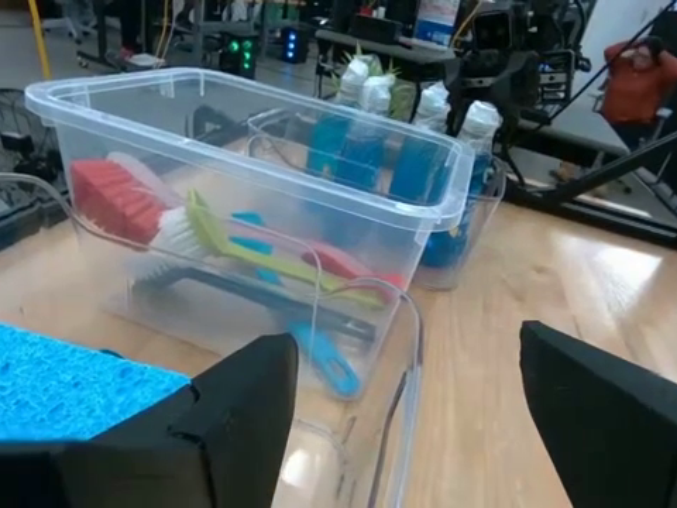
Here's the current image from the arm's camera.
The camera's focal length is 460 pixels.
- Euclidean distance to the blue sponge near [23, 387] from fingertips: 17.3 cm
